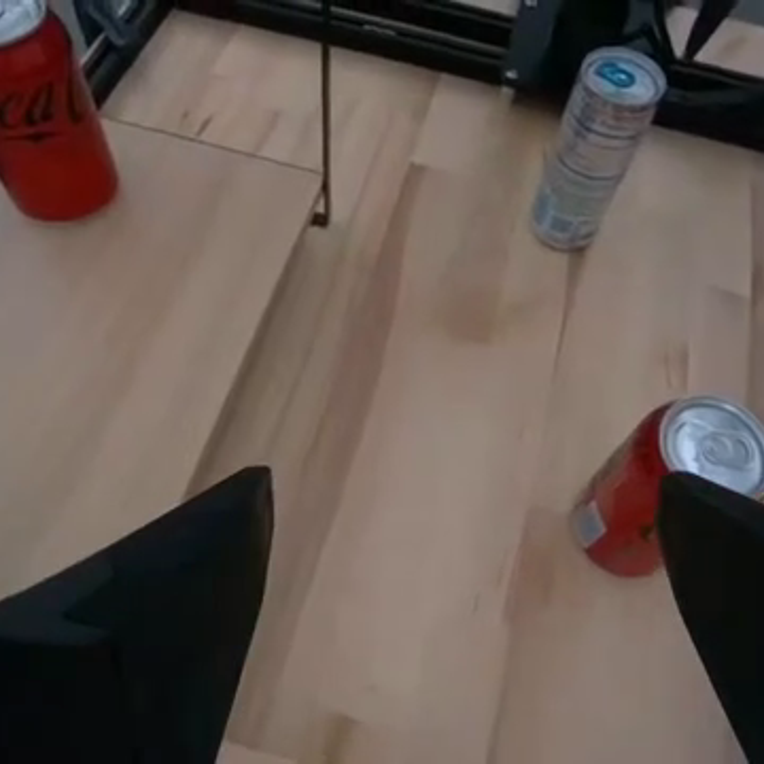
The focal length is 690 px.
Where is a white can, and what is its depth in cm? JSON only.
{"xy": [620, 81], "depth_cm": 41.4}
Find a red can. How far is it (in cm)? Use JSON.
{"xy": [7, 66], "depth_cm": 33.3}
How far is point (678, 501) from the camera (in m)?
0.103
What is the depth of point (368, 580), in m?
0.387
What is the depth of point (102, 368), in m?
0.383
